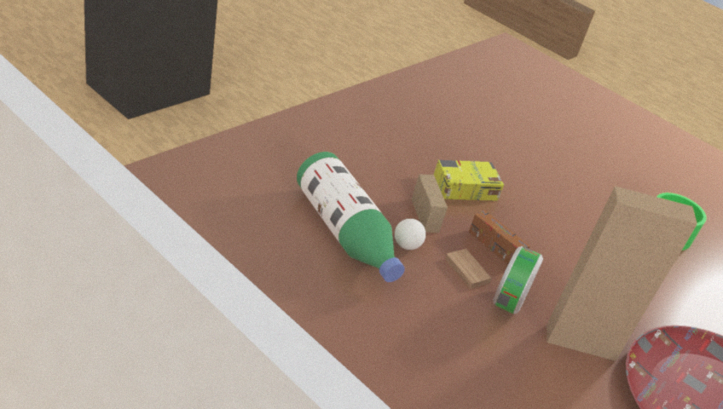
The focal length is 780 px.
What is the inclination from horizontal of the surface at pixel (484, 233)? ~90°
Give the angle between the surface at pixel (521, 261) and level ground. ~17°
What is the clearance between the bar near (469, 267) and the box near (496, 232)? ~0.04 meters
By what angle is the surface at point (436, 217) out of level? ~90°
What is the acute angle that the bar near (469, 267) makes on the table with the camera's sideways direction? ~61°
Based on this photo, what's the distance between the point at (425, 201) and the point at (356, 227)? ~0.15 meters
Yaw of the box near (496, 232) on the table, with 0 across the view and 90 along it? ~50°
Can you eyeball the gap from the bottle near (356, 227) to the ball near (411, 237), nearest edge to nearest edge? ~0.02 meters
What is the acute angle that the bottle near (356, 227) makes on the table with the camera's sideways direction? ~61°
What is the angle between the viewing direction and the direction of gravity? ~53°
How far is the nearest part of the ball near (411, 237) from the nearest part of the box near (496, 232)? ~0.09 meters
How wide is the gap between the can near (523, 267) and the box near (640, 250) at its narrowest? ~0.04 meters
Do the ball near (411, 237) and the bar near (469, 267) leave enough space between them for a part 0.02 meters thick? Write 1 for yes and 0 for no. 1
